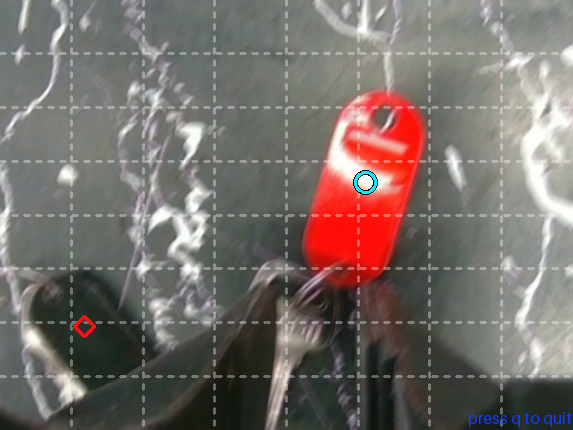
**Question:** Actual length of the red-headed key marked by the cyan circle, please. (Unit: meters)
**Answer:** Around 0.048 m

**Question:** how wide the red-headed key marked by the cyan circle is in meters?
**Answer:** Around 0.022 m

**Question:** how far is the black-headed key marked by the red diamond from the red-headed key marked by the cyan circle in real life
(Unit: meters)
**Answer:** Around 0.085 m

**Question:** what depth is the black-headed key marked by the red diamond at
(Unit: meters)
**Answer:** Around 0.163 m

